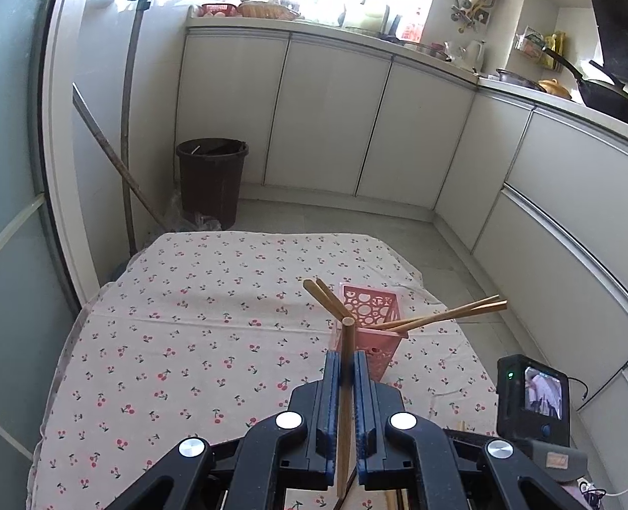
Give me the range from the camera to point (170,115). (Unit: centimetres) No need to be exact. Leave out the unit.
101
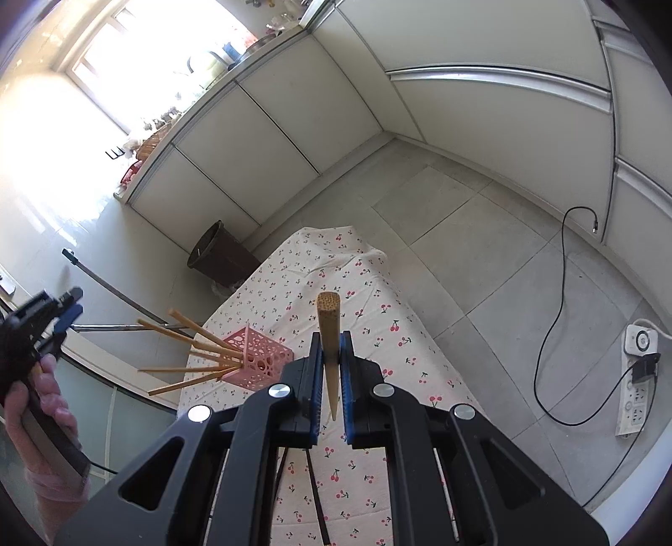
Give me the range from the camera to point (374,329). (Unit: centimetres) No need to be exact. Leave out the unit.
35
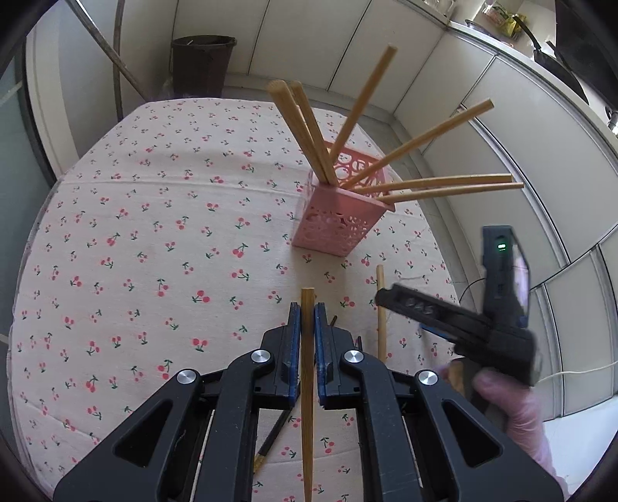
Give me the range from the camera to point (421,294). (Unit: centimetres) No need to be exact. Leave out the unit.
17
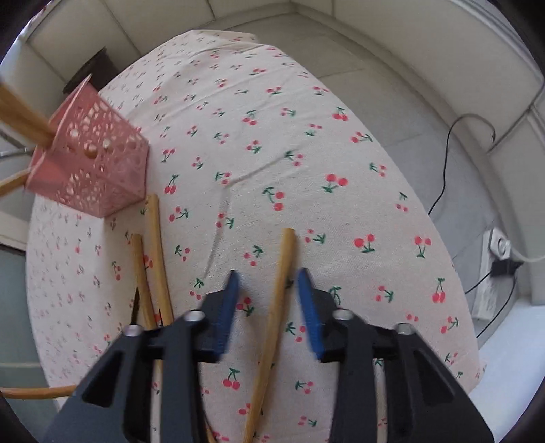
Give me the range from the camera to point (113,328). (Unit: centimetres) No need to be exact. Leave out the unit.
14
